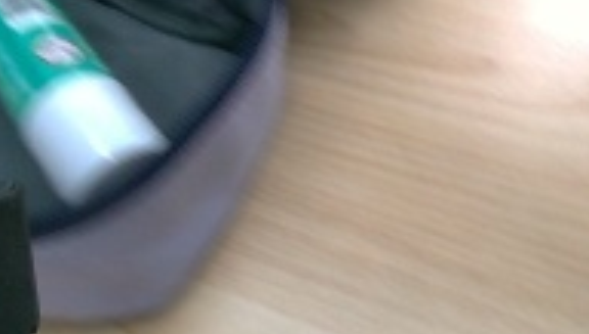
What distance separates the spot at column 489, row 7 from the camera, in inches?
approx. 8.3 in
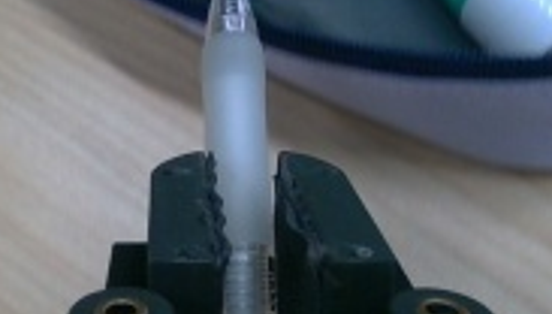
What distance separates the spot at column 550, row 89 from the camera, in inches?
approx. 5.9 in
